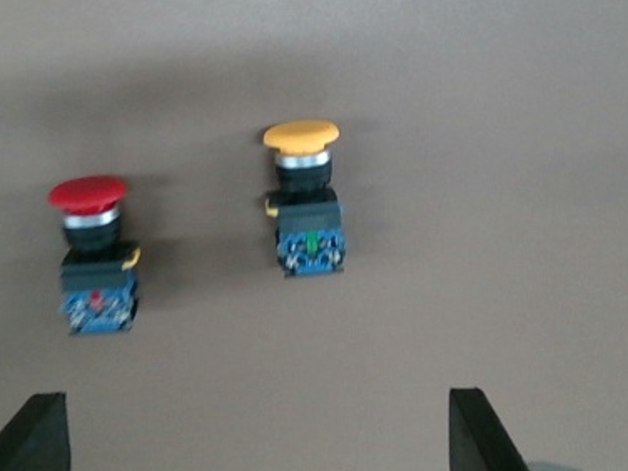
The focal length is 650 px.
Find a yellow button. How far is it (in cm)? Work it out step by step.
Pixel: (301, 201)
Opposite edges: (298, 120), (308, 274)
Apparent size = √((308 − 298)² + (274 − 120)²) = 154 px
True size ≈ 8.2 cm
Distance from the camera = focal length × true size ÷ apparent size = 650 × 8.2 ÷ 154 = 34.6 cm
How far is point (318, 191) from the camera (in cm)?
34.5
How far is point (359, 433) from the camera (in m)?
0.401
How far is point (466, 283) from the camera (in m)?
0.386
